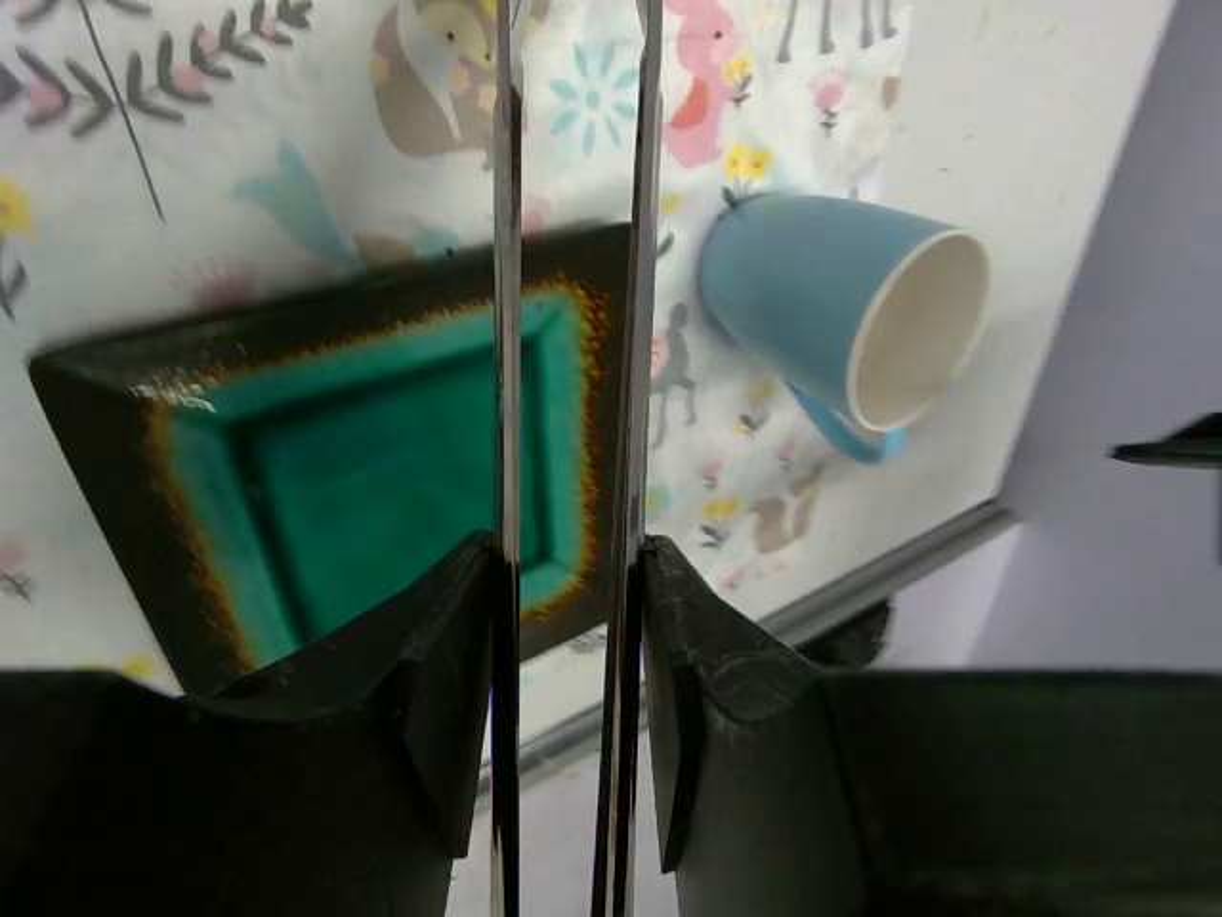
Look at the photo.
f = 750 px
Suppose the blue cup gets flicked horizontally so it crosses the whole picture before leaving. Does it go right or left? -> left
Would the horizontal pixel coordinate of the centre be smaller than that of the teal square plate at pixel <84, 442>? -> no
